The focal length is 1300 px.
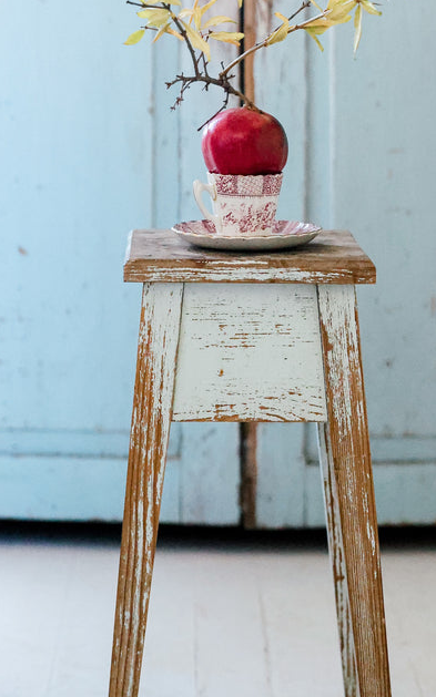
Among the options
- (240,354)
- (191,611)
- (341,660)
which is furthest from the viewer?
(191,611)

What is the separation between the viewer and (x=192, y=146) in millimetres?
2085

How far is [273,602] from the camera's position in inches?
76.0

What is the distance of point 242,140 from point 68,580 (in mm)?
955

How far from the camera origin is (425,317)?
83.9 inches

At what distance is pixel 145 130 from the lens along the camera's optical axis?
2.08 meters

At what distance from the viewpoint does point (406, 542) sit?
7.29ft

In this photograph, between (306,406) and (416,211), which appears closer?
(306,406)

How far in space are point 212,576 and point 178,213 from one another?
58cm

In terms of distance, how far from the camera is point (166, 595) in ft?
6.41

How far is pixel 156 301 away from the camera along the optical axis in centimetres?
122

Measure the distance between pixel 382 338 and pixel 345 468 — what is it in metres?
0.92

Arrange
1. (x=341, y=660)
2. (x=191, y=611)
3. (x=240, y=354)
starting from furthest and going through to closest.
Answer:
(x=191, y=611) → (x=341, y=660) → (x=240, y=354)

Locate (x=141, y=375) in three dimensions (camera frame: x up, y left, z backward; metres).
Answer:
(-0.02, 0.07, -1.23)

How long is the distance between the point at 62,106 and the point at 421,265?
635 millimetres

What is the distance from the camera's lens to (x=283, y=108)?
207 centimetres

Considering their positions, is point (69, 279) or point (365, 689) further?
point (69, 279)

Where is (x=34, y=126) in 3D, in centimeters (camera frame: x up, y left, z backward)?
(36, 30, -208)

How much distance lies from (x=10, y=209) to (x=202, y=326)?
0.97m

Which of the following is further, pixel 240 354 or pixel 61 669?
pixel 61 669

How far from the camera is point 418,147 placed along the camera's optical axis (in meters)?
2.09

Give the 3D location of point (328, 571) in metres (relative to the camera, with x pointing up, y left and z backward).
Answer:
(-0.35, -0.17, -2.09)

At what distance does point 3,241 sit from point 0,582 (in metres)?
0.54
